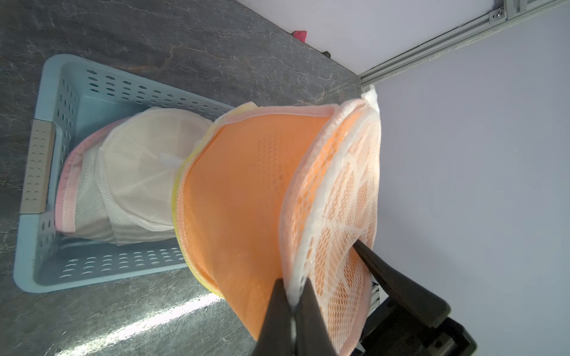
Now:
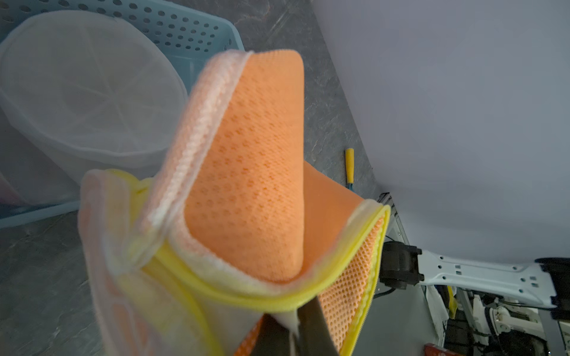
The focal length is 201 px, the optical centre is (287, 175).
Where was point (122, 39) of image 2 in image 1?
[198, 130]
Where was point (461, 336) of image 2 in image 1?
out of view
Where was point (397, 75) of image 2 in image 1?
[416, 188]
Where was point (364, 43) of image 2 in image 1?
[396, 146]
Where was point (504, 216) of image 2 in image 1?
out of view
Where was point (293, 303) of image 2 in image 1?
moved
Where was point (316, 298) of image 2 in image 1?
moved
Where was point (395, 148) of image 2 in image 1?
[396, 249]
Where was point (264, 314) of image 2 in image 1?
moved
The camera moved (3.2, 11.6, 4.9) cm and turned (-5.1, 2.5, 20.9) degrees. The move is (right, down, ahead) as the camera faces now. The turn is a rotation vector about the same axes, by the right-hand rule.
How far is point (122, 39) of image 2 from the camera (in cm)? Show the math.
Match in image 1: (198, 130)
Lens distortion: small, but non-square pixels can throw off triangulation
Depth by eye ≈ 23.8 cm
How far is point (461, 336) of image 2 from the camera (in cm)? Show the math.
Match in image 1: out of view, so can't triangulate
Depth by eye ≈ 86.2 cm
